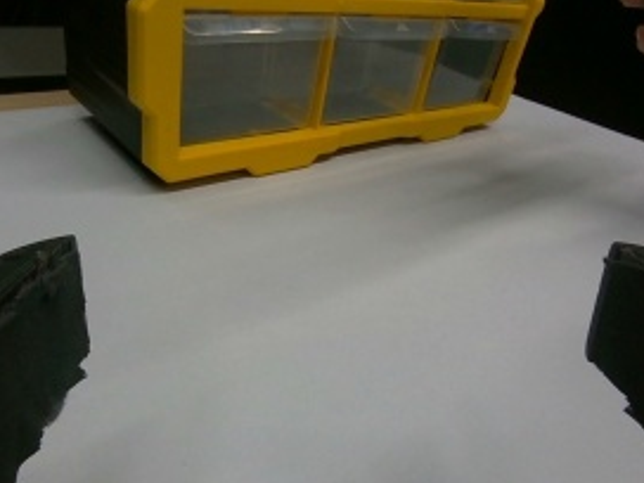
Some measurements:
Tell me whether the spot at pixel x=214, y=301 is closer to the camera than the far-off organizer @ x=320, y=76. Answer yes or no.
Yes.
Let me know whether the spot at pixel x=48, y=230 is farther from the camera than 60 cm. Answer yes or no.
No.
